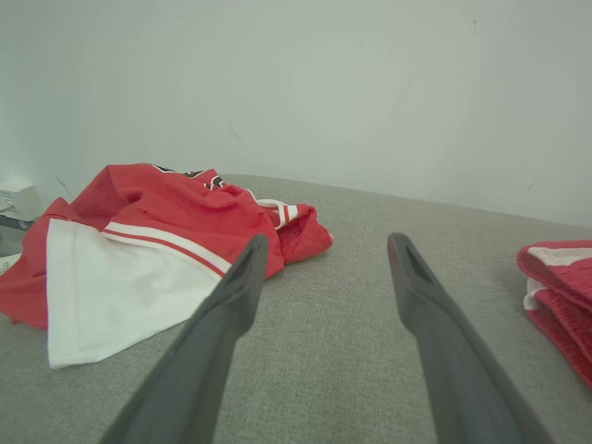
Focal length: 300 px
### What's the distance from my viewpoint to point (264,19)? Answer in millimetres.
Close to 490mm.

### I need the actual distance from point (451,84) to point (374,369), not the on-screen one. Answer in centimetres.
It's about 46.7cm.

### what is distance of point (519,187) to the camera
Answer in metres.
0.514m from the camera.

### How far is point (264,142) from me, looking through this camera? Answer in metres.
0.592m, roughly.

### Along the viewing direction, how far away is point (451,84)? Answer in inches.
I'd say 18.3in.

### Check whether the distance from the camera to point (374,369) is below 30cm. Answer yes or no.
yes

